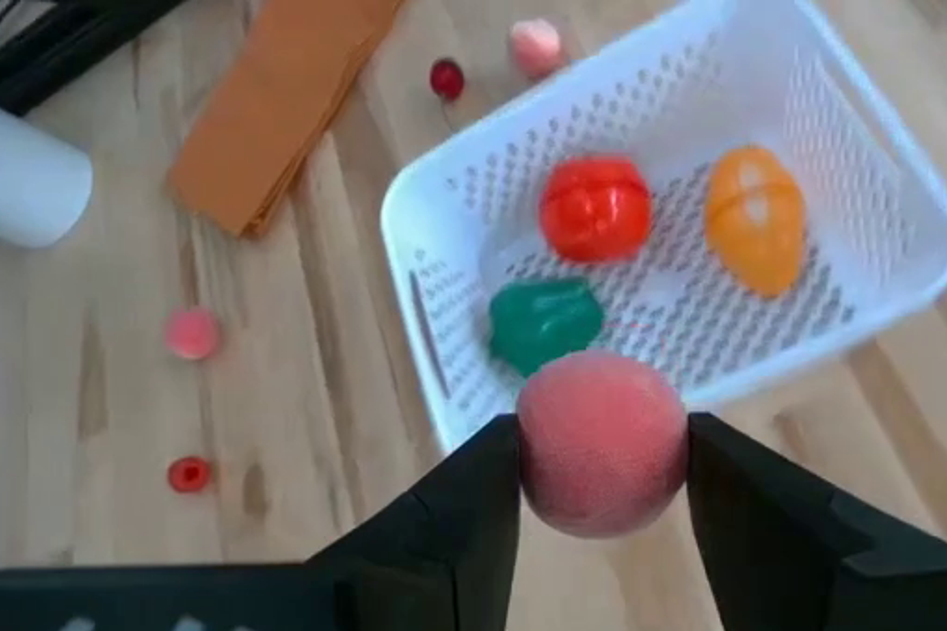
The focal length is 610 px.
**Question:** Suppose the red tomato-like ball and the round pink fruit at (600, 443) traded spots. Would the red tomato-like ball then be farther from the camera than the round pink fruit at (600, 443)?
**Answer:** no

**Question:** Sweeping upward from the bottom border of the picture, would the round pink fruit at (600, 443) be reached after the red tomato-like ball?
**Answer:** no

